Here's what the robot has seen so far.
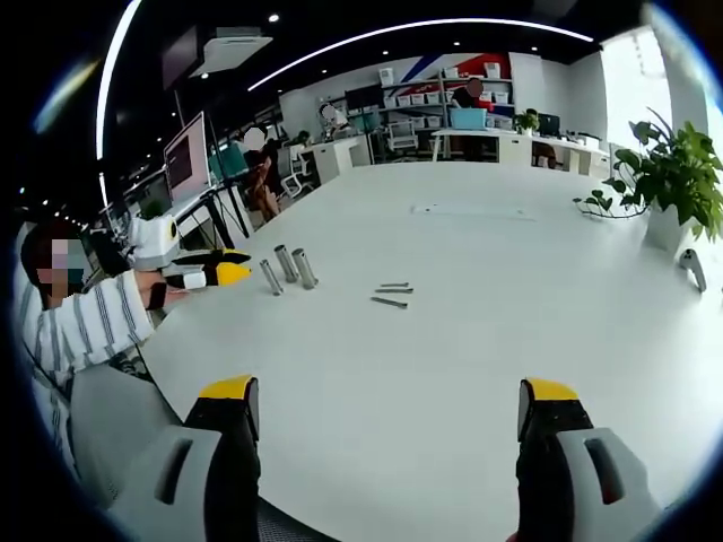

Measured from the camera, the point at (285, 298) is 14 in away.
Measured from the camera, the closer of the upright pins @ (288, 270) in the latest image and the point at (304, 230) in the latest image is the upright pins @ (288, 270) in the latest image.
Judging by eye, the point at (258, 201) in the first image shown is 78 in from the camera.
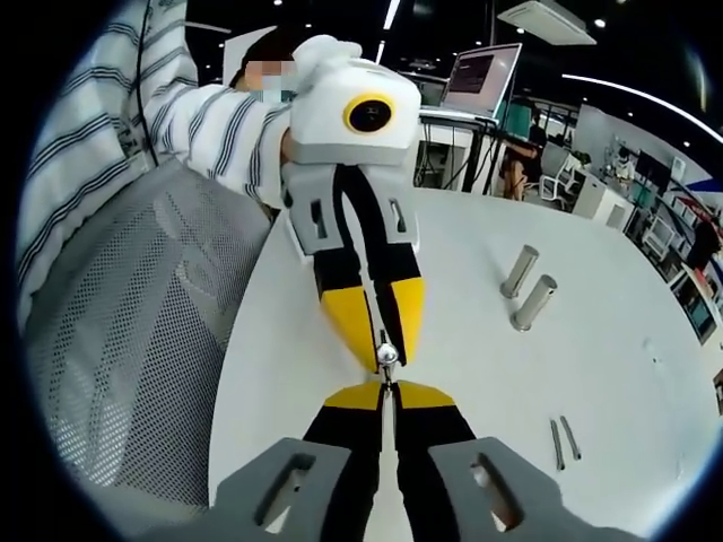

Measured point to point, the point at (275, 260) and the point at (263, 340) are 4 in apart.
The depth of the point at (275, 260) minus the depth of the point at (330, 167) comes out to 6 in.
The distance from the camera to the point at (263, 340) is 8 in.
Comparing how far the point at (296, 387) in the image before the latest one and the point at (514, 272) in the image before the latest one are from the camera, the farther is the point at (514, 272) in the image before the latest one.
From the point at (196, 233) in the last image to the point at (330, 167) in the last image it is 8 in.
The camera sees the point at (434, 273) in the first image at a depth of 14 in.
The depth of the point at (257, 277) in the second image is 10 in.
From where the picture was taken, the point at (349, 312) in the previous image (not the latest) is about 12 in away.
